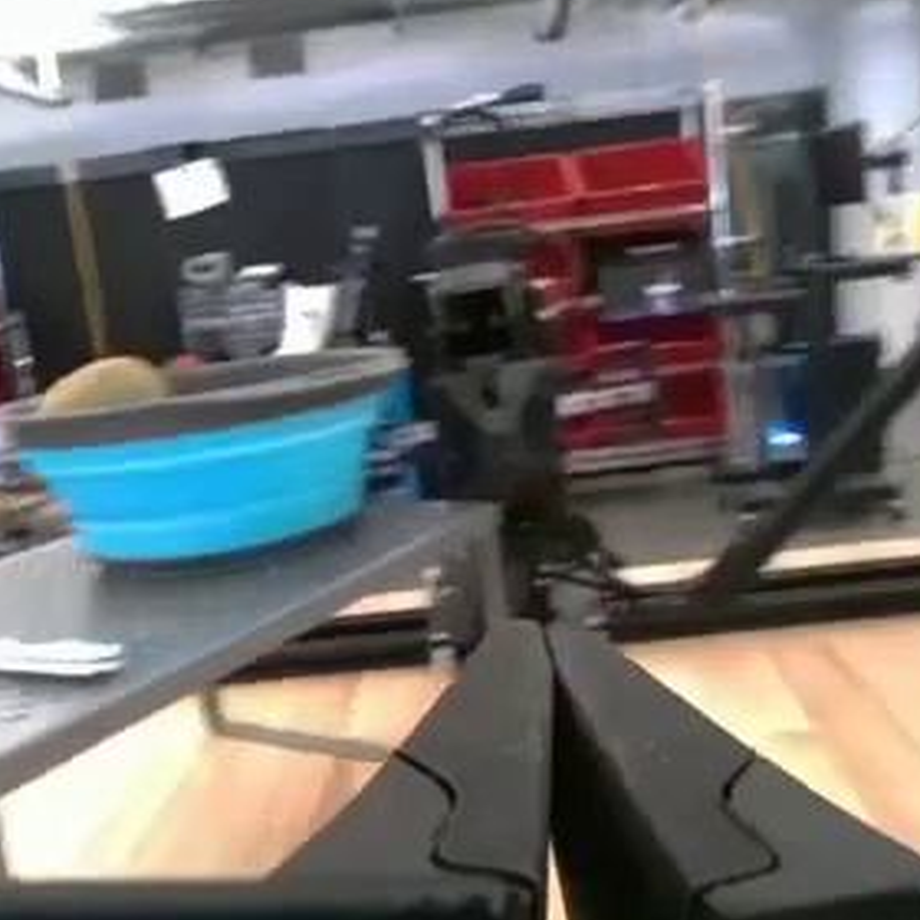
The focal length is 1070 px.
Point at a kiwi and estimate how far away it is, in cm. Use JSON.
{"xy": [129, 372], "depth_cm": 51.0}
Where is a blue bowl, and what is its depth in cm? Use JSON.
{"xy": [202, 474], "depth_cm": 44.8}
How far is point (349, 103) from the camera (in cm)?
477.4
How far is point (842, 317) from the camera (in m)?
3.940
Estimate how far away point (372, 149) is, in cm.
470.7
